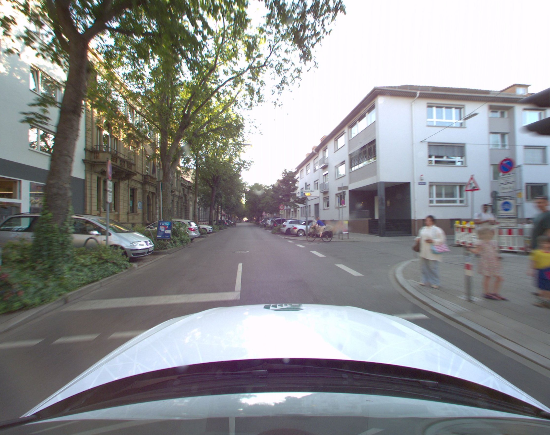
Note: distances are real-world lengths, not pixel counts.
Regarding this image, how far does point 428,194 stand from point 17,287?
21171 mm

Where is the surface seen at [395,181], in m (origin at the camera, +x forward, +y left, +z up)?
(17.43, -9.02, 2.64)

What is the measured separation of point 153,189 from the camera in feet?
83.9

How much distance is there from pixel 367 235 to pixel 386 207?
12.1 feet

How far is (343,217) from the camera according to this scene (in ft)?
78.9

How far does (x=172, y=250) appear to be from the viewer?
37.7 feet

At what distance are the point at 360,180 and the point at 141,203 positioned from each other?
2077 centimetres

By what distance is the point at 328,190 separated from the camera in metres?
28.0

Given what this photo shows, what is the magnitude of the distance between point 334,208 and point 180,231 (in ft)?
58.0

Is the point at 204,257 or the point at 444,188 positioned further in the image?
the point at 444,188

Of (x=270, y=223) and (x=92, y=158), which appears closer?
(x=92, y=158)

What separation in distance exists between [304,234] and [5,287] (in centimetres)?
1730

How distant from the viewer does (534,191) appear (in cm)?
2021

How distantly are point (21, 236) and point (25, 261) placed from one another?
2.32 m

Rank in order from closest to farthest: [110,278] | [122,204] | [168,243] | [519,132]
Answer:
[519,132] → [110,278] → [168,243] → [122,204]

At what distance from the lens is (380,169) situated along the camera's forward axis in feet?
56.9

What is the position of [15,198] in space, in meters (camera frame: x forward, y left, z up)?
(12.52, 13.27, 0.98)

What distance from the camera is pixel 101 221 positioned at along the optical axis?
8.65 meters

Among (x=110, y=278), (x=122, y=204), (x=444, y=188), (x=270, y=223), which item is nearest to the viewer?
(x=110, y=278)

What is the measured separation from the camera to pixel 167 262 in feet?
29.2

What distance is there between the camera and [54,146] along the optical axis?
17.6ft

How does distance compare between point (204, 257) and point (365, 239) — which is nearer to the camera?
point (204, 257)

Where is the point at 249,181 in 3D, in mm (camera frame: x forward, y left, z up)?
(64995, 6593, 9781)
